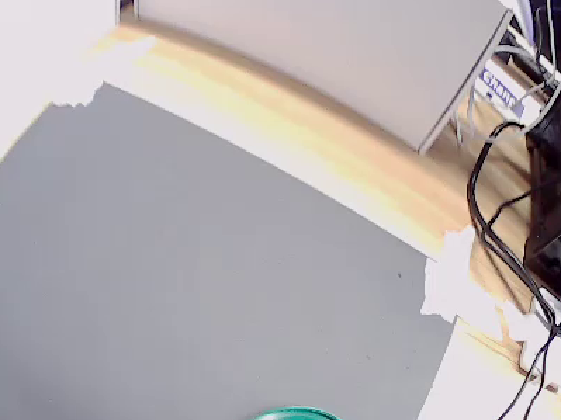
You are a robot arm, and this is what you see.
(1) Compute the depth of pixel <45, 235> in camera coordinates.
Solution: ~9.4 inches
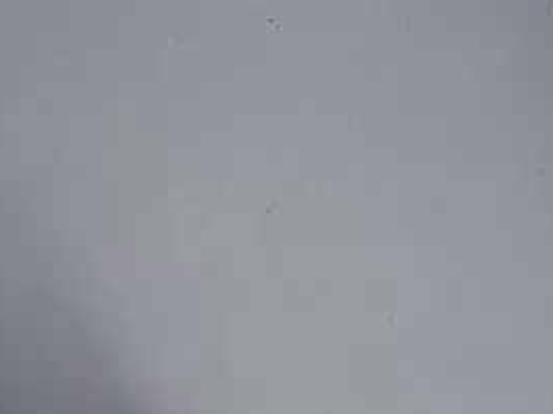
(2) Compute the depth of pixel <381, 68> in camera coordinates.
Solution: ~5.8 inches
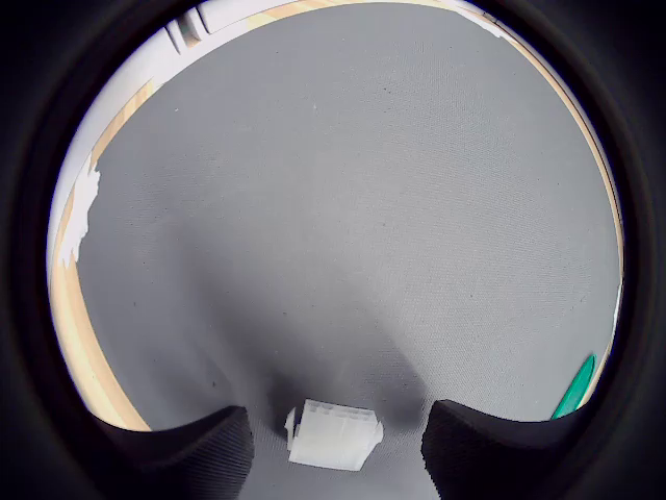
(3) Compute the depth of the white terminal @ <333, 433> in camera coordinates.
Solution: ~2.8 inches
